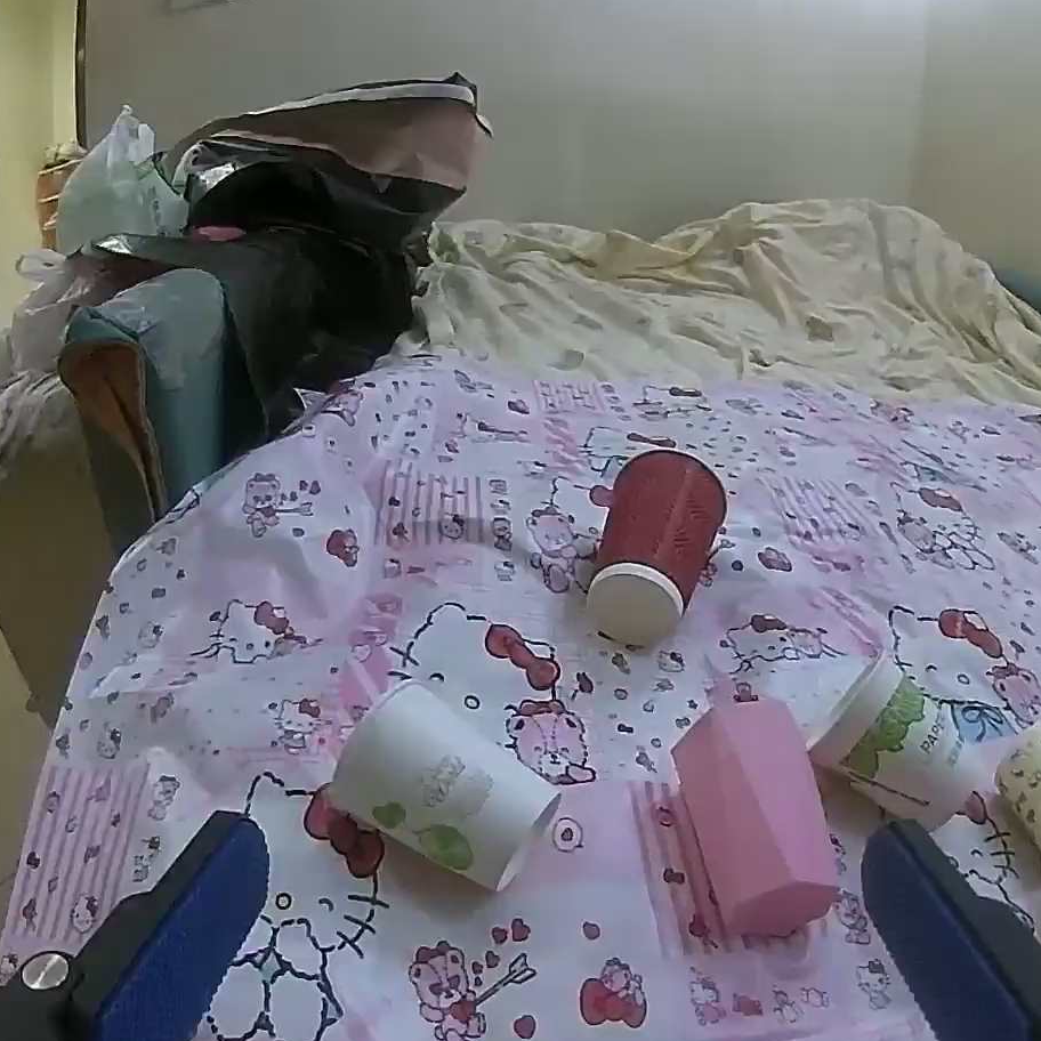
If I'm looking through this camera, how far away is the red ribbed paper cup?
Approx. 0.434 m
What does the red ribbed paper cup measure across?
Approx. 0.071 m
